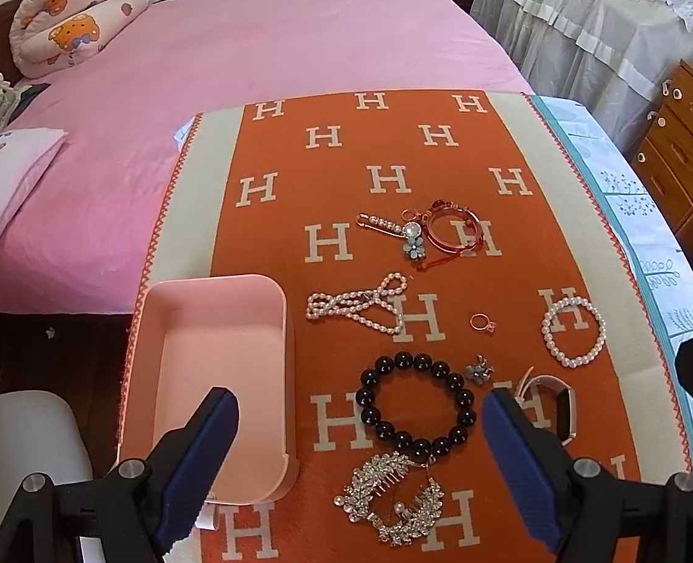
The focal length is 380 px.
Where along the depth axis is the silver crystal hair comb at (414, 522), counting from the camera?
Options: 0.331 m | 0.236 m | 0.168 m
0.236 m
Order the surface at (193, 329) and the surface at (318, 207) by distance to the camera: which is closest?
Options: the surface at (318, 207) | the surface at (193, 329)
the surface at (193, 329)
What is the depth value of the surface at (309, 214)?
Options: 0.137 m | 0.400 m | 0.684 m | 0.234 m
0.400 m
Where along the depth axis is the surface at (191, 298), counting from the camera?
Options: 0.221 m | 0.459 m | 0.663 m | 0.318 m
0.318 m
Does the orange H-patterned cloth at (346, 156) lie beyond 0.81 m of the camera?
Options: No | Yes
No
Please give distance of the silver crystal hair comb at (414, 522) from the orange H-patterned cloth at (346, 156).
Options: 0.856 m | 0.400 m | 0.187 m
0.400 m
